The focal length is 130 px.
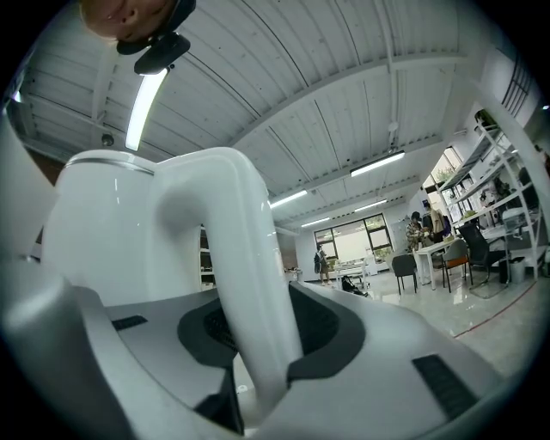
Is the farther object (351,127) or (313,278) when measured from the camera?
(313,278)

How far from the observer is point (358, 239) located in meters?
5.092

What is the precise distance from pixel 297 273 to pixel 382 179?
4666 mm

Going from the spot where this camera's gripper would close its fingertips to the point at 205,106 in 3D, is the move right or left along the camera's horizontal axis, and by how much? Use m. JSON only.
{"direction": "left", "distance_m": 0.895}

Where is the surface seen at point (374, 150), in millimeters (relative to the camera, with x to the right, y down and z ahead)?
(2122, -1448, 2187)

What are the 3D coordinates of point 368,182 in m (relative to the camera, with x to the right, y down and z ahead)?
(2.813, -1.085, 3.347)

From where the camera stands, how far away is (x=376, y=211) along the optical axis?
5.036 metres

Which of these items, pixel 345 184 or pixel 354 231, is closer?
pixel 345 184

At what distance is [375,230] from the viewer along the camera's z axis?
4.928 metres

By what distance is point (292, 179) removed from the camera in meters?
3.013

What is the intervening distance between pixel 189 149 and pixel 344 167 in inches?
124.98

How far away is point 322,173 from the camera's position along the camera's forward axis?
2876mm

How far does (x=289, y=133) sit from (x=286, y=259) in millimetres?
4953

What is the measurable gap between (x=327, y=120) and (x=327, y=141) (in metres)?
0.424

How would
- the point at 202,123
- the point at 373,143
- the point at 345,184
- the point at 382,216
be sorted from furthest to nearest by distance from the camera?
1. the point at 382,216
2. the point at 345,184
3. the point at 373,143
4. the point at 202,123

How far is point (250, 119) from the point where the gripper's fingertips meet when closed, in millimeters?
2091

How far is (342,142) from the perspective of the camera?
6.705 ft

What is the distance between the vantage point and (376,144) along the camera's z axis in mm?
2026

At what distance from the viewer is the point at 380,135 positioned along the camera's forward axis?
1809mm

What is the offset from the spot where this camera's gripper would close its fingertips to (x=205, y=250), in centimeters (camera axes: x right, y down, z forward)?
(-133.2, 56.8, 222.2)

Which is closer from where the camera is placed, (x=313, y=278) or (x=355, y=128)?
(x=355, y=128)

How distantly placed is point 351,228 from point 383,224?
1.507m

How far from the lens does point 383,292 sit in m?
2.269

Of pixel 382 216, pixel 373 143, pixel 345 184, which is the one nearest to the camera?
pixel 373 143

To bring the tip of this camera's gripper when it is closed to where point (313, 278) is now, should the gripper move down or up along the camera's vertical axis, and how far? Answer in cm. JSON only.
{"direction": "down", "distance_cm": 260.6}

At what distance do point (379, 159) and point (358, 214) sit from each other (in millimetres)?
3951

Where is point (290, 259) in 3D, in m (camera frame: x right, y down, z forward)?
(0.705, 1.848, 5.772)
